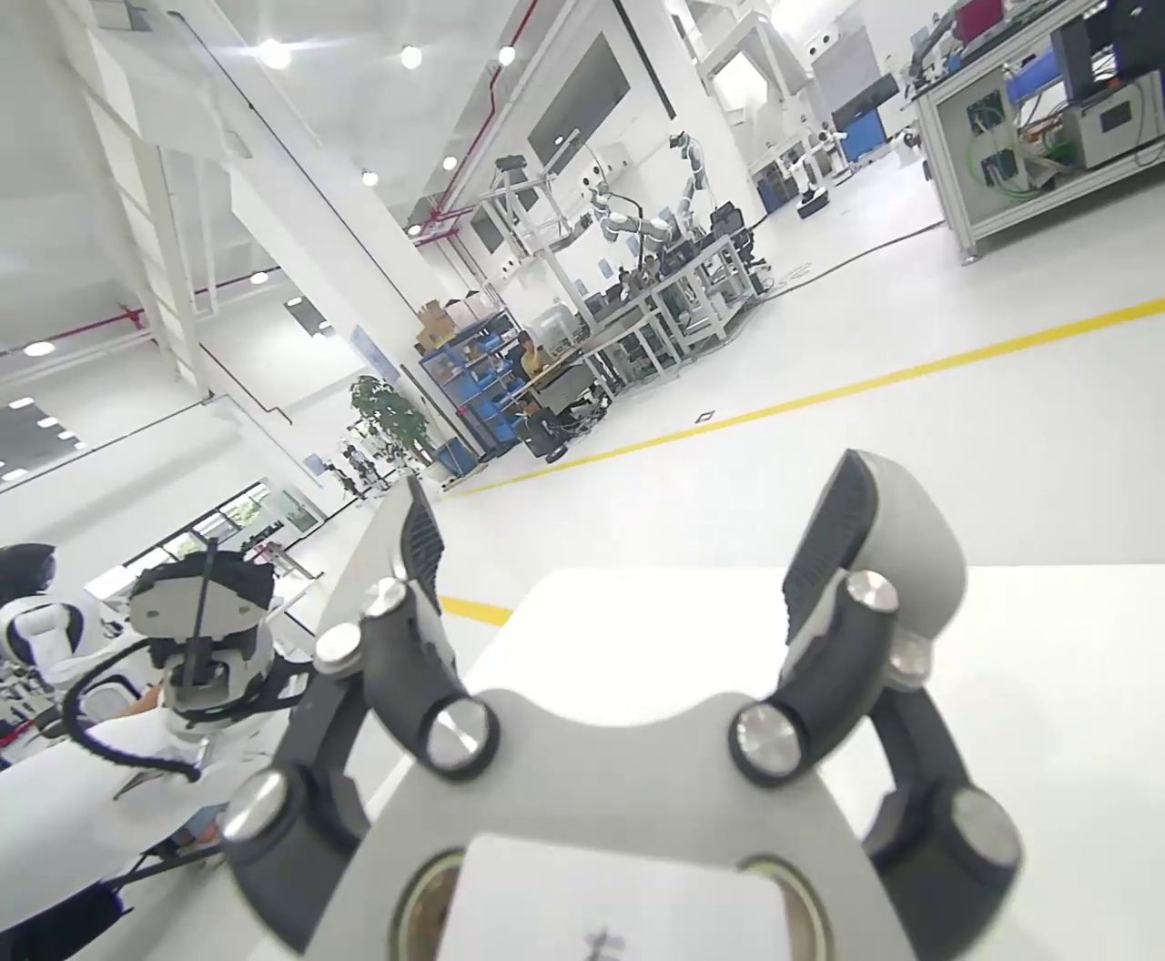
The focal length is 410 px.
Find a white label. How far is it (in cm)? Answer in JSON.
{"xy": [528, 899], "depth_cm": 4.2}
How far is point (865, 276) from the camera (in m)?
3.136
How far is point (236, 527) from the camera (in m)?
5.899
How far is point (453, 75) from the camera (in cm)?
546.8
